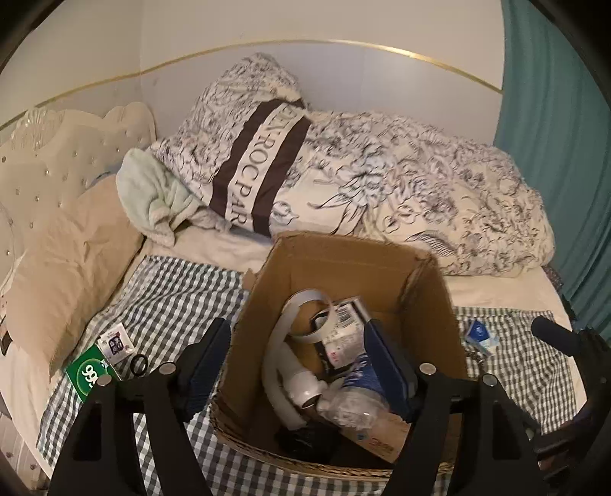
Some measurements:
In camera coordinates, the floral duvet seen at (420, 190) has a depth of 42.4 cm.
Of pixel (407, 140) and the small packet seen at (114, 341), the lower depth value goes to the small packet seen at (114, 341).
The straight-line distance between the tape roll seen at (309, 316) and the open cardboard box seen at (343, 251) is 13.0 cm.
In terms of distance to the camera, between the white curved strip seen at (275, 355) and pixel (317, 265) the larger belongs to pixel (317, 265).
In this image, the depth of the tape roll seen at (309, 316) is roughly 38.3 cm.
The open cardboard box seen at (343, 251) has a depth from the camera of 32.0 cm.
